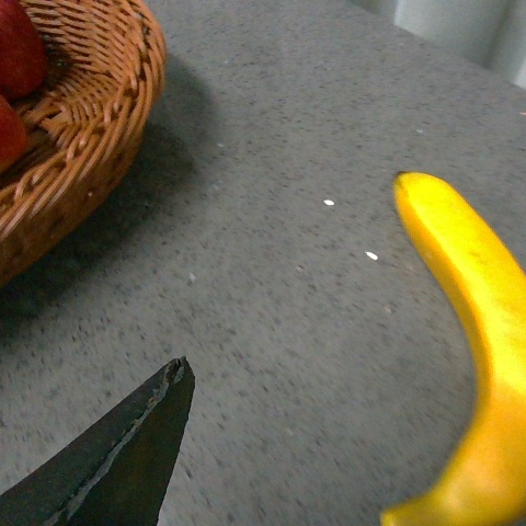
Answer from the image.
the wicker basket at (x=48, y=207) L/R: Left.
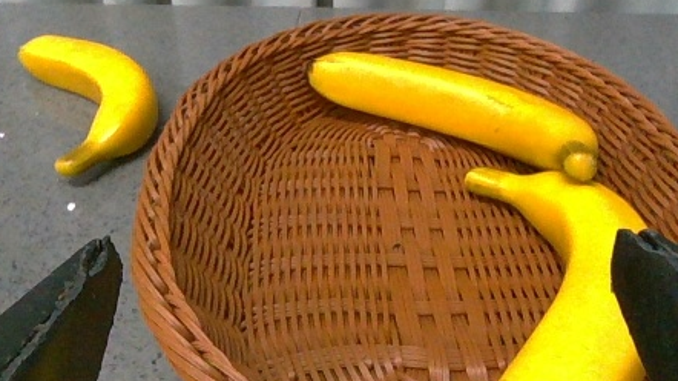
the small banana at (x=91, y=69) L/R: Left.
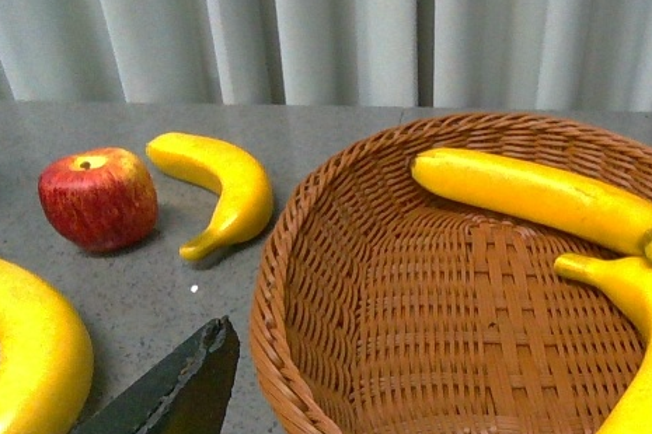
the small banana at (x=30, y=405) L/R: Left.
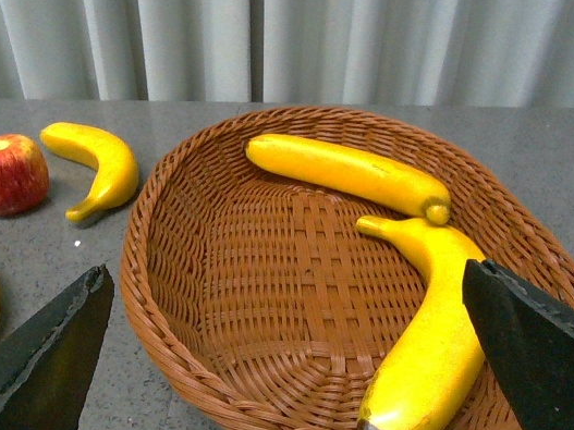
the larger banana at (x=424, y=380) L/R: Right.
